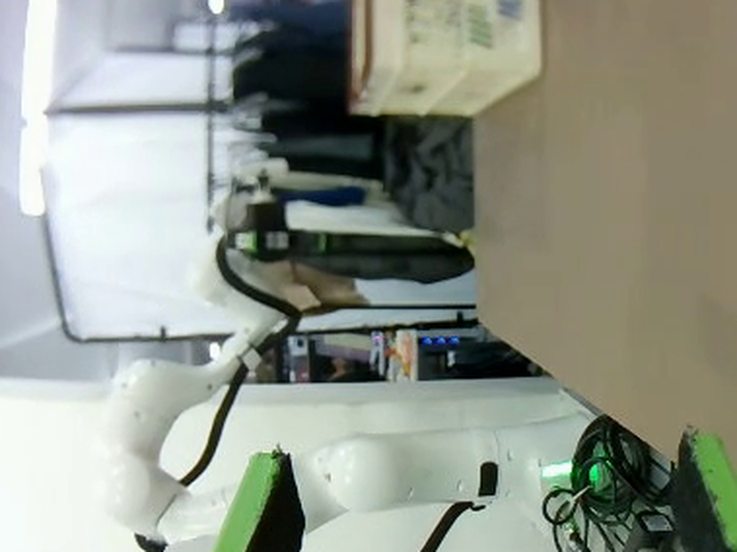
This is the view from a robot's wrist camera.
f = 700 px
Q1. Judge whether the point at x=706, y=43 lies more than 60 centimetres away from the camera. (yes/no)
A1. no

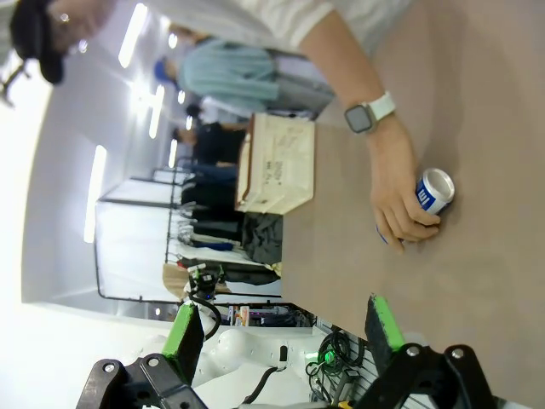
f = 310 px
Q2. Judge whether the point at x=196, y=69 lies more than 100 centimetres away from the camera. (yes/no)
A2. yes

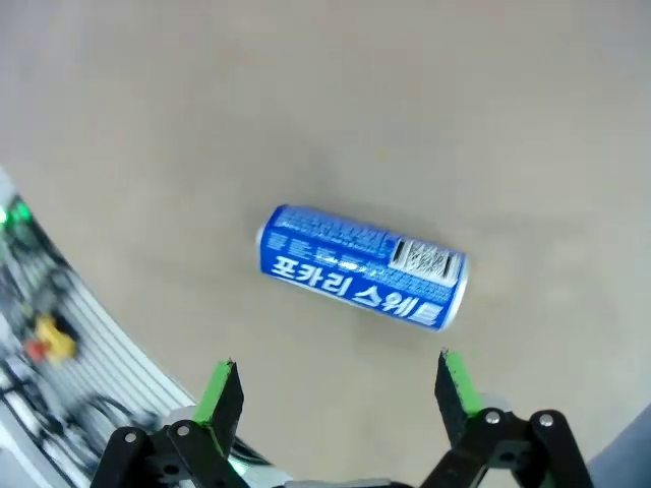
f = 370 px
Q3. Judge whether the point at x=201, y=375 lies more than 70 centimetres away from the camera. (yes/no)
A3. no

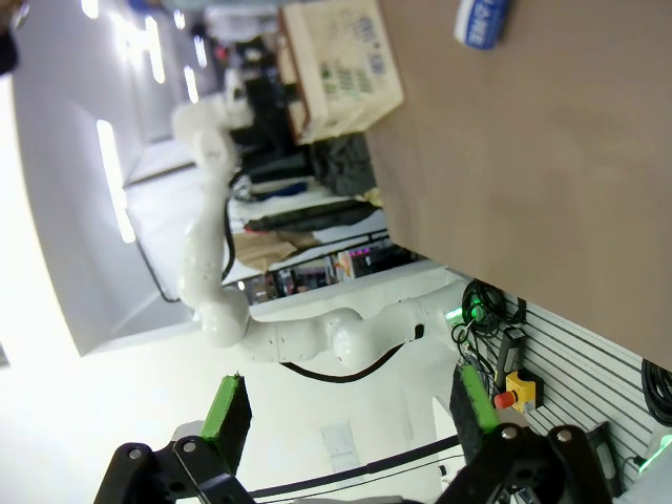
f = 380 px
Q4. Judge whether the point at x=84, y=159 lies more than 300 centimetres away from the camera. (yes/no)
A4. no

